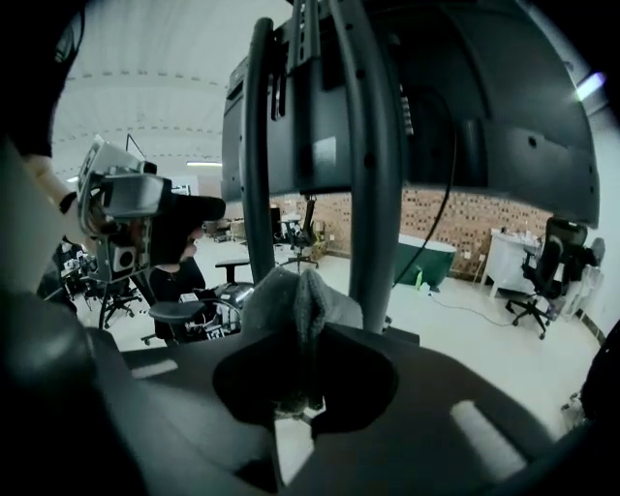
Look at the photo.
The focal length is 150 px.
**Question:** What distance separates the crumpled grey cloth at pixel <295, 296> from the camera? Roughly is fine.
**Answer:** ~9 cm.

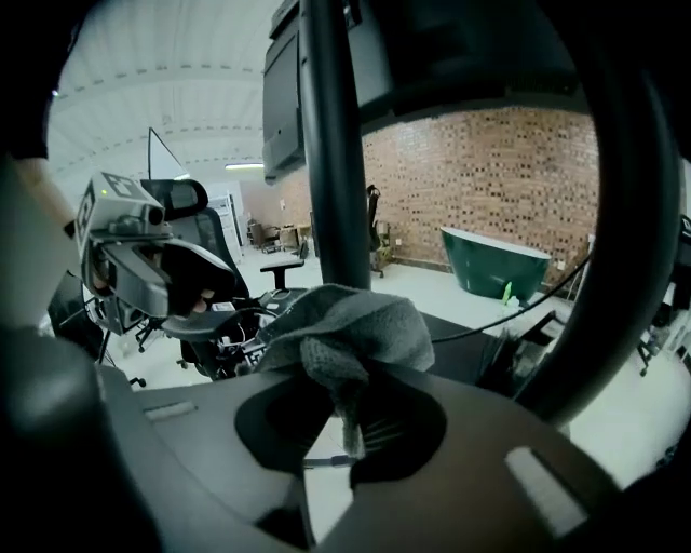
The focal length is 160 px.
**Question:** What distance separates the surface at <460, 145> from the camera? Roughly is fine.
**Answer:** ~150 cm.

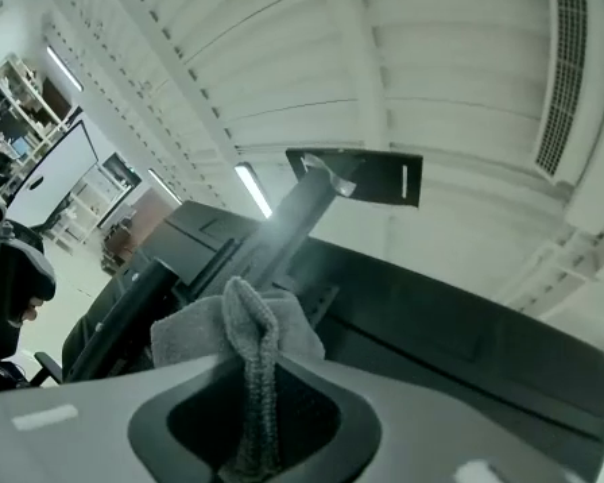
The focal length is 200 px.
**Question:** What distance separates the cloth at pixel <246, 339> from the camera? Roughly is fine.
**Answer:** ~9 cm.

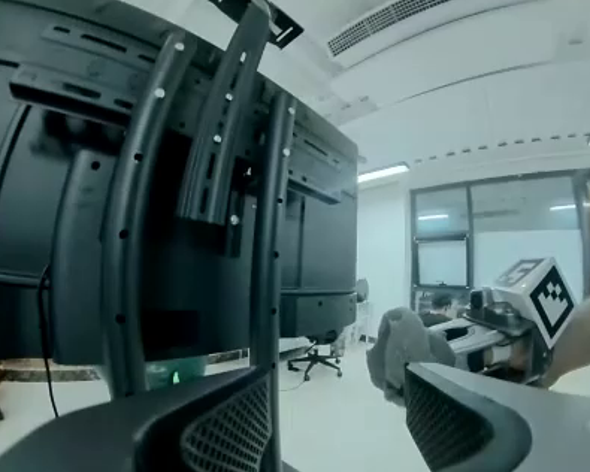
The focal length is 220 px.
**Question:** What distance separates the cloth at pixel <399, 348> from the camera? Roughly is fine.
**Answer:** ~16 cm.

